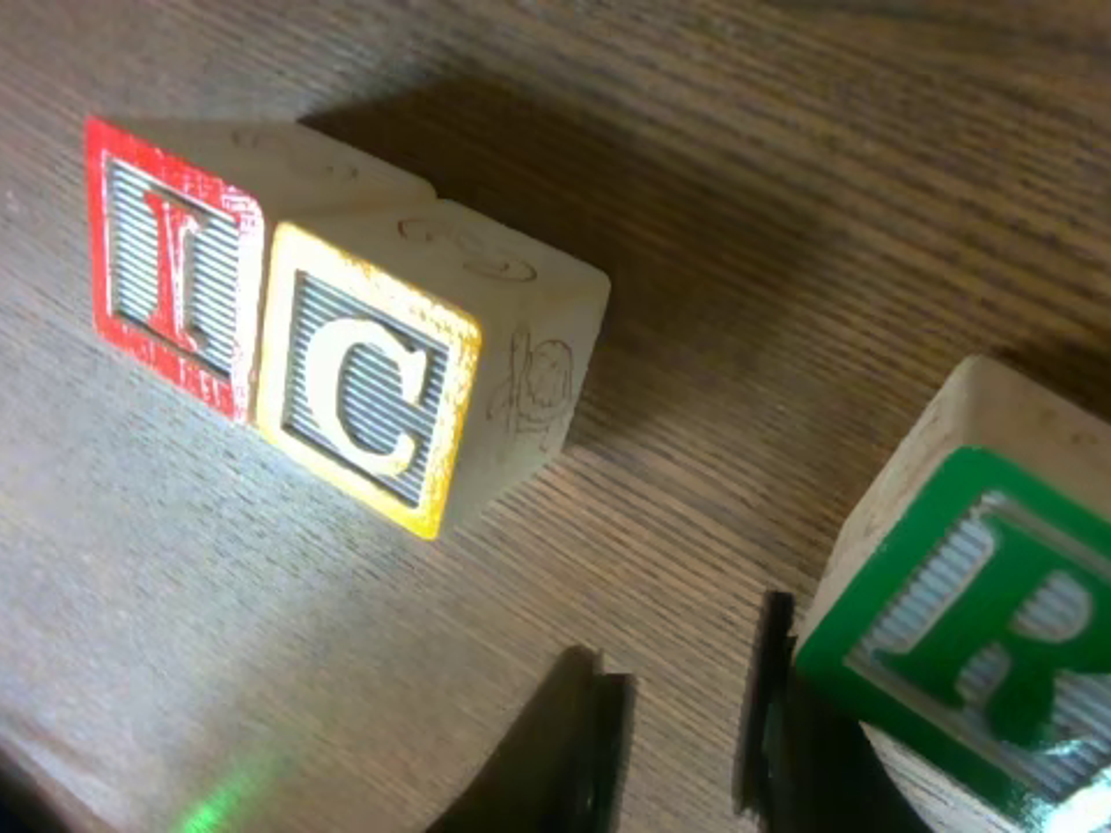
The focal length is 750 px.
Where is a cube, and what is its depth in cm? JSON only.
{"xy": [197, 183], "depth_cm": 8.6}
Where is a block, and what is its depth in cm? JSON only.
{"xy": [1051, 632], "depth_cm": 6.4}
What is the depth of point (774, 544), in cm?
10.5
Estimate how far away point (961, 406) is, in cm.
7.2
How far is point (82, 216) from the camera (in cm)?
14.4
